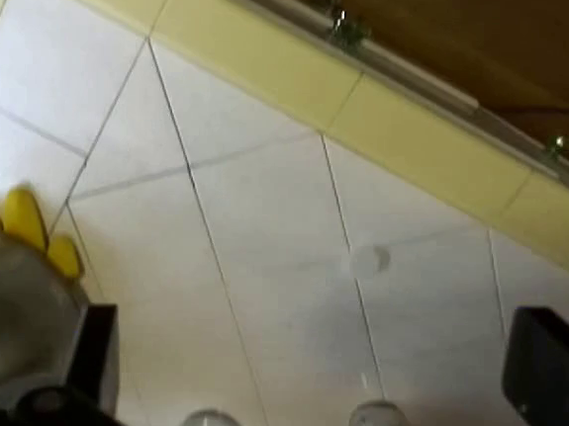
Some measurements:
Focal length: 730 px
* **point (367, 159) ↔ the tiled counter @ (247, 224) distance:** 108 mm
* **depth at the tiled counter @ (247, 224):** 601 mm
* **point (326, 313) range from camera:** 629 mm
* **point (320, 183) observed depth:** 592 mm
* **true distance point (112, 235) to point (320, 183):** 178 mm
* **point (279, 195) distance to camera:** 594 mm
* **camera range to point (112, 235):** 603 mm
* **point (4, 11) camera distance:** 540 mm
